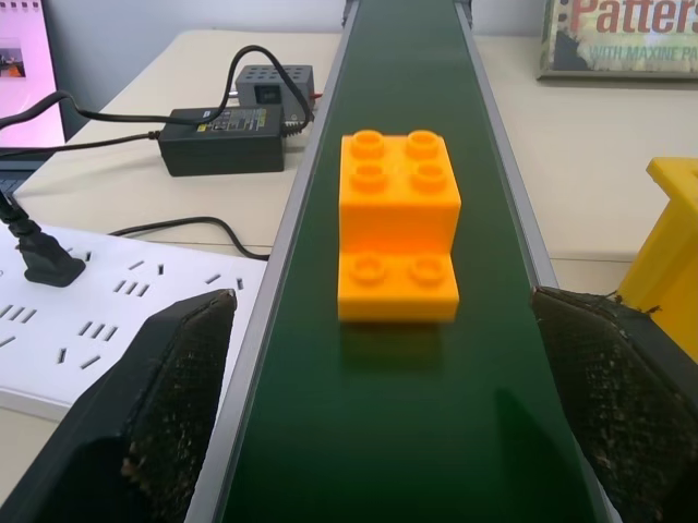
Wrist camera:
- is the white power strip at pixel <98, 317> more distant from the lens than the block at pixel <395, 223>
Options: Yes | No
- Yes
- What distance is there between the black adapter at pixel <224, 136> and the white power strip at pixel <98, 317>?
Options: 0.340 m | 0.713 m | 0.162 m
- 0.162 m
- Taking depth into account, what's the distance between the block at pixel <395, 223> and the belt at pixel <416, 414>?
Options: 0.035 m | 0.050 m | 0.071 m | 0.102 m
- 0.050 m
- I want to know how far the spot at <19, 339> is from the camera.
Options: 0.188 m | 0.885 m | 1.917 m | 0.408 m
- 0.188 m
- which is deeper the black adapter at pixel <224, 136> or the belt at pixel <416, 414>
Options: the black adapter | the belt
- the black adapter
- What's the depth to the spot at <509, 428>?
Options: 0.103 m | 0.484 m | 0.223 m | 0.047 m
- 0.103 m
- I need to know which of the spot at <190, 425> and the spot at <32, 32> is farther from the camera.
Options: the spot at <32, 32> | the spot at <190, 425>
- the spot at <32, 32>
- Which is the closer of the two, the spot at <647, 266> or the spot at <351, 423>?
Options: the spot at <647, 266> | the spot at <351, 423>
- the spot at <351, 423>
